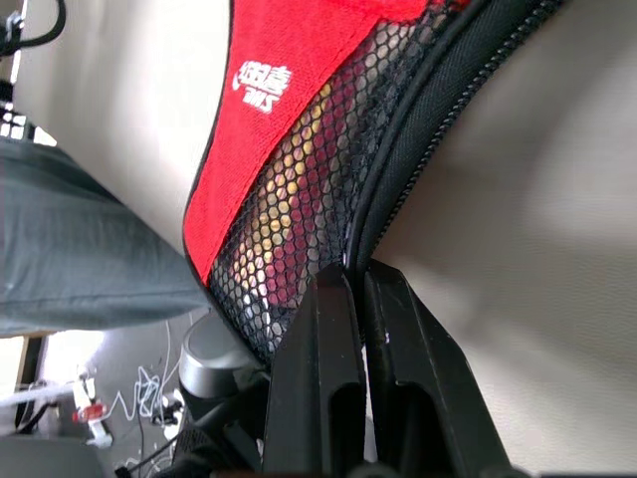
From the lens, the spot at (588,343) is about 9.5 centimetres away.
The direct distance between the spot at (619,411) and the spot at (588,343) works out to 1.7 centimetres.
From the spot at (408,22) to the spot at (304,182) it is 4.7 centimetres.
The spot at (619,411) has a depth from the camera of 9.3 centimetres.
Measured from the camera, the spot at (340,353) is 6.4 centimetres away.
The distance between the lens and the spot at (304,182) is 10.9 centimetres.
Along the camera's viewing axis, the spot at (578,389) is 9.8 centimetres out.
